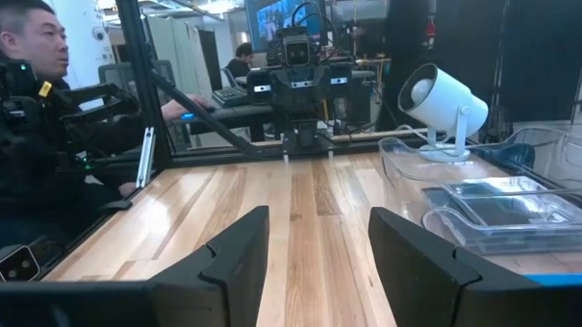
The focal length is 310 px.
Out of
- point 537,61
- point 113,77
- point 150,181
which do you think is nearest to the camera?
point 150,181

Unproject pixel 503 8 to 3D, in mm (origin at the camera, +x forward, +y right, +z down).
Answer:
(3314, 2256, -1650)

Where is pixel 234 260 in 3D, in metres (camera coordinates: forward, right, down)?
(0.068, -0.012, 0.021)

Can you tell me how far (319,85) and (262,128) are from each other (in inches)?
25.52

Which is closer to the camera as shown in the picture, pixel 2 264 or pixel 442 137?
pixel 2 264

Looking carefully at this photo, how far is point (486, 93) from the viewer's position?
140.19 inches

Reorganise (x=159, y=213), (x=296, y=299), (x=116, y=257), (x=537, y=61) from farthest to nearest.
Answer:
1. (x=537, y=61)
2. (x=159, y=213)
3. (x=116, y=257)
4. (x=296, y=299)

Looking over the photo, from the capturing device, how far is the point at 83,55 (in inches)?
135.35

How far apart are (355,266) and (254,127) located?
87.0 cm

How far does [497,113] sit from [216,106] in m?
3.567

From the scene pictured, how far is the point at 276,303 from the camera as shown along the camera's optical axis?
12.98 inches

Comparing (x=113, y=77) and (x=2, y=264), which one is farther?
(x=113, y=77)

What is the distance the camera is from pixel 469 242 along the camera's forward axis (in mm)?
372

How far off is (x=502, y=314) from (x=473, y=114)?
690 millimetres

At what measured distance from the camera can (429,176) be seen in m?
0.598

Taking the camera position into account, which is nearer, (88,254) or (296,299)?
(296,299)

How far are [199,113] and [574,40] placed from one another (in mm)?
4281

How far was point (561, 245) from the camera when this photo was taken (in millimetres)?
365

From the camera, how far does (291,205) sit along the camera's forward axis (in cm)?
53.9

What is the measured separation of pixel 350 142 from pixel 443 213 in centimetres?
38.5

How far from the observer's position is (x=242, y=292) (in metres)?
0.072

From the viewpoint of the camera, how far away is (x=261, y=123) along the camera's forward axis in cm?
117.7

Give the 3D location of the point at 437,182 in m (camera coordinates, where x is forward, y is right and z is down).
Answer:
(0.558, 0.260, 0.033)
